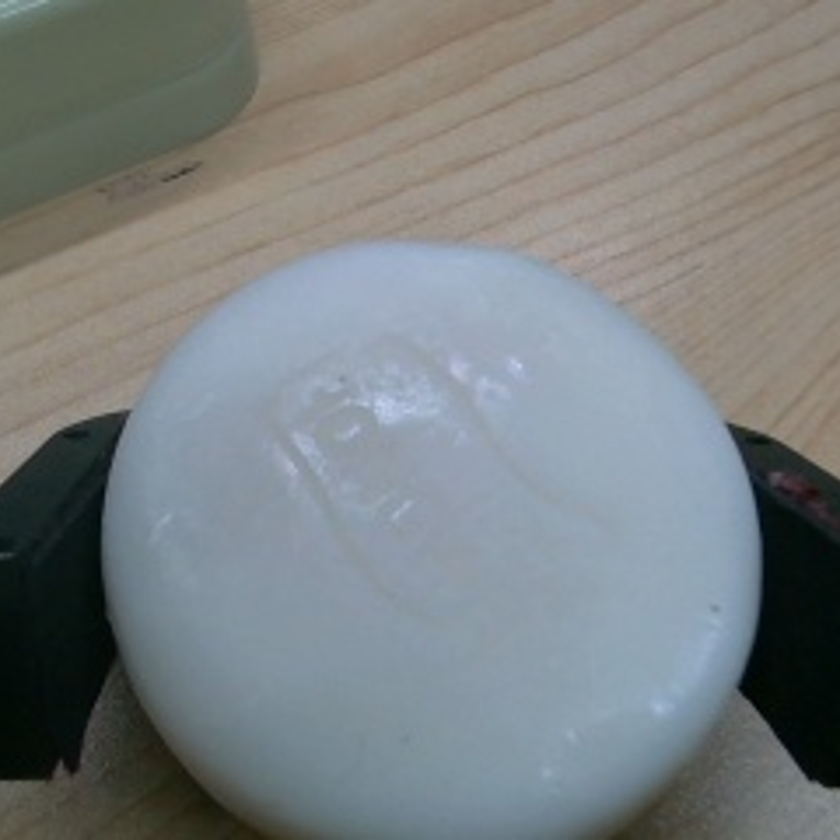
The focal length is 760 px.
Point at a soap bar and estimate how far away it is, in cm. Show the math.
Position in the image: (428, 526)
Edge pixels: (106, 540), (757, 540)
Size in pixels = 757 - 106 = 651 px
True size ≈ 6.0 cm
Distance = focal length · true size / size in pixels = 760 · 6.0 / 651 = 7.0 cm
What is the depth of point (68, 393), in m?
0.12
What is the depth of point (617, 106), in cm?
14.2
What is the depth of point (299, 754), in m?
0.06
